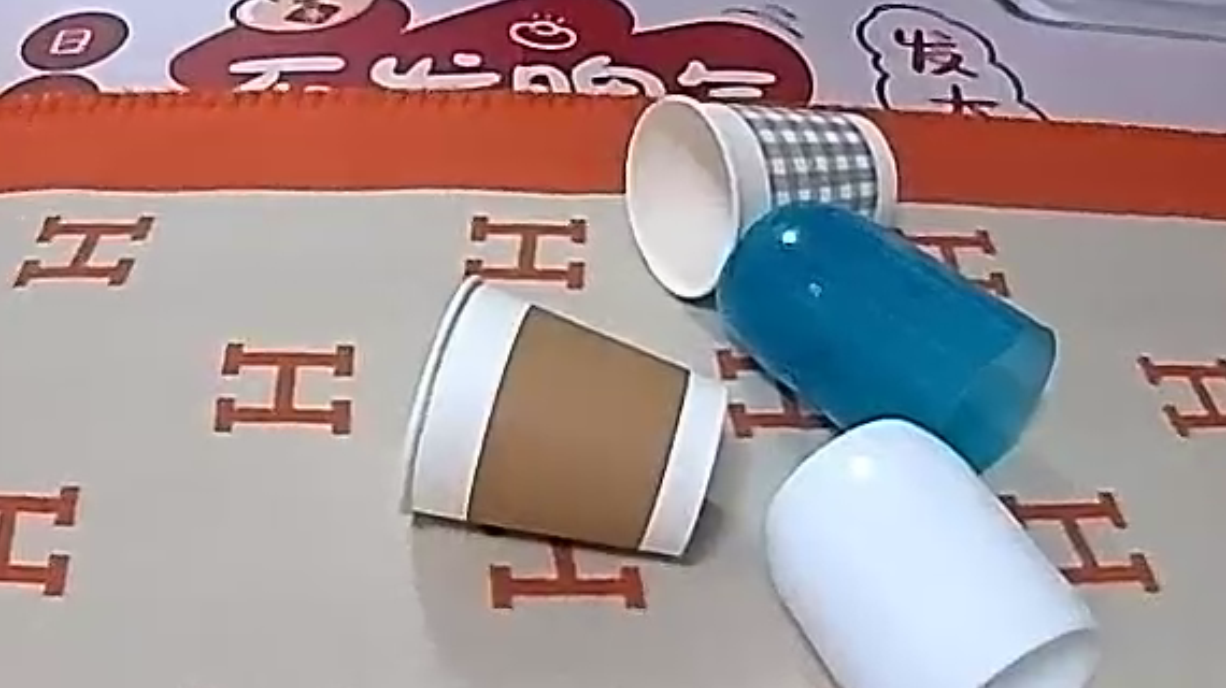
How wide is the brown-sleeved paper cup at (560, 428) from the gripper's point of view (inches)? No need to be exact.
3 inches
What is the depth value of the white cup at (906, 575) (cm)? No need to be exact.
32 centimeters
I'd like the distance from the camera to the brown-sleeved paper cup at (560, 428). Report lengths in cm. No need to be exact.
36 centimeters
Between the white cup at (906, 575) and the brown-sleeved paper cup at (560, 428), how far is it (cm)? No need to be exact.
10 centimeters
